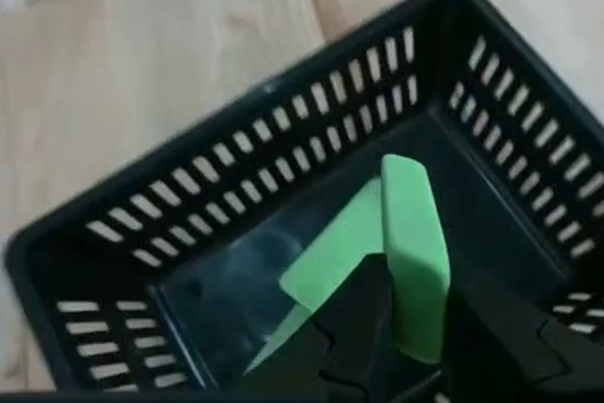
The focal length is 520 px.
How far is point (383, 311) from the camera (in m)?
0.080
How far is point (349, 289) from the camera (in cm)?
8.8
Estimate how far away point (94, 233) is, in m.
0.147
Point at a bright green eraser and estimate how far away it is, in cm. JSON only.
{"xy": [411, 226], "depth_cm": 10.4}
